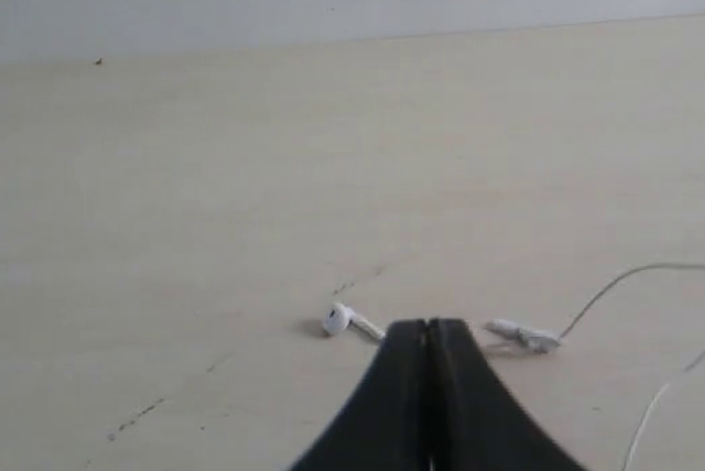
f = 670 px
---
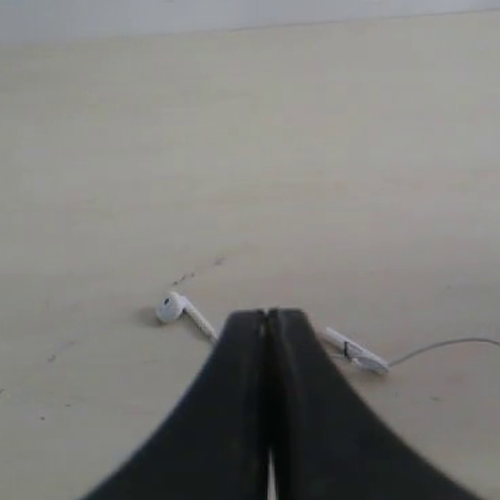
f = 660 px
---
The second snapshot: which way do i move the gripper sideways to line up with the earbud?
left
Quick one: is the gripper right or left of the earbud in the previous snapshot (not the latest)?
left
